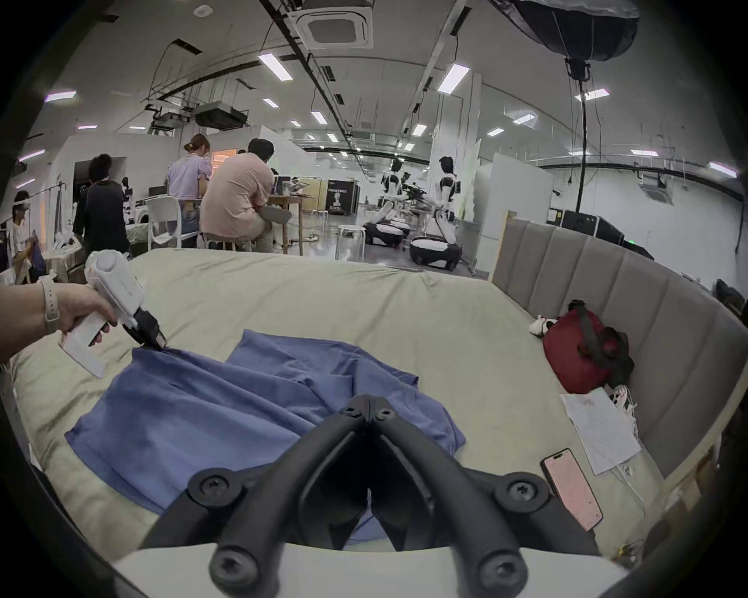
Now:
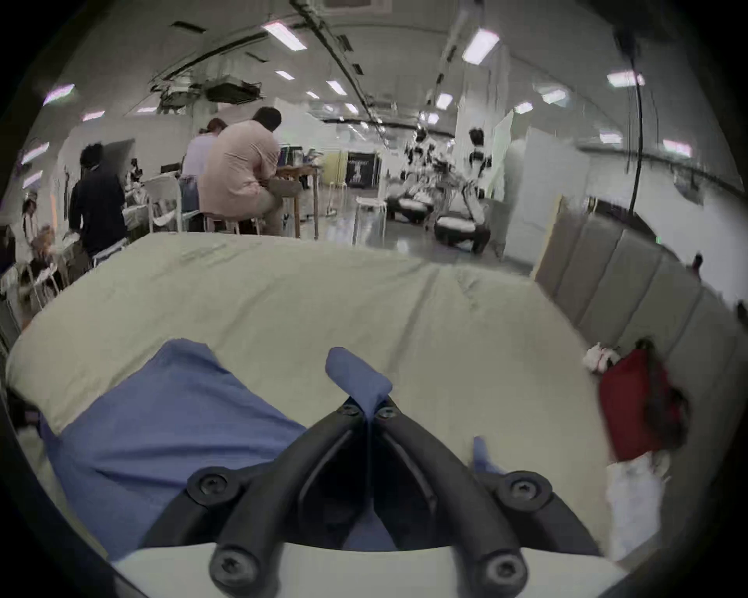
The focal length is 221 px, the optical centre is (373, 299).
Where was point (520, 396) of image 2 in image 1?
[476, 352]
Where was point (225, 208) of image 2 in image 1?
[225, 230]
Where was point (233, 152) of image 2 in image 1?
[234, 180]
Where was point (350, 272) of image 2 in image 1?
[341, 279]
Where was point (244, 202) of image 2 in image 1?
[242, 225]
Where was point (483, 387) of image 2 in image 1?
[446, 345]
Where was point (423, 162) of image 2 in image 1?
[399, 189]
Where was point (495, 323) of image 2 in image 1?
[456, 310]
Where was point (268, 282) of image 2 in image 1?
[279, 284]
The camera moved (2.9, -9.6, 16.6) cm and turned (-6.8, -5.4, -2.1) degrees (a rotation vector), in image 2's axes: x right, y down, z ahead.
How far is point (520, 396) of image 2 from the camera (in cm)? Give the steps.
Same point in image 1: (476, 352)
Lens distortion: too large to triangulate
Depth by eye ≈ 32.8 cm
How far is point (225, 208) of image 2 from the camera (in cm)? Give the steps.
Same point in image 1: (225, 230)
Lens distortion: too large to triangulate
Depth by eye ≈ 104.4 cm
